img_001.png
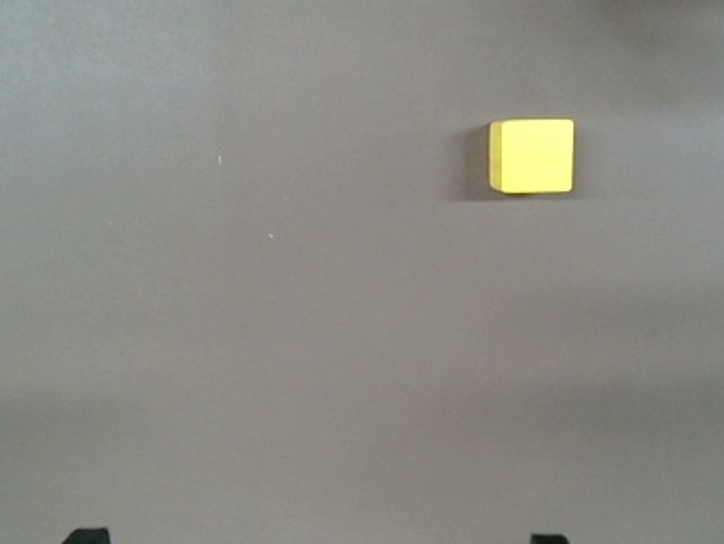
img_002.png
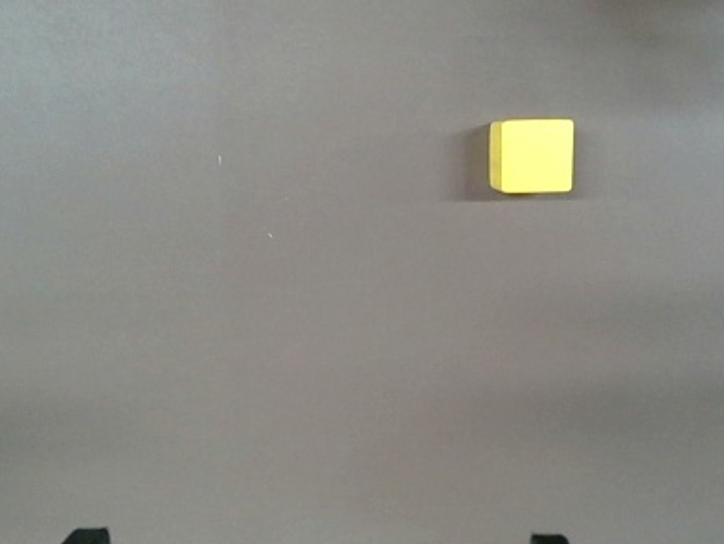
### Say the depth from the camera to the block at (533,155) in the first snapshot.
Around 0.489 m.

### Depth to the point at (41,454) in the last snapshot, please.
Its depth is about 0.585 m.

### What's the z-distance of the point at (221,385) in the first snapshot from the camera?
About 0.572 m.

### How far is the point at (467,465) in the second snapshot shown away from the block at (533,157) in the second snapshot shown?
That's roughly 0.259 m.

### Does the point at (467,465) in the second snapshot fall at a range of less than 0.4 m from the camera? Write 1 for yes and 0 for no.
0

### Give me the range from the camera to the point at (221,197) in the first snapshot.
The depth is 0.545 m.

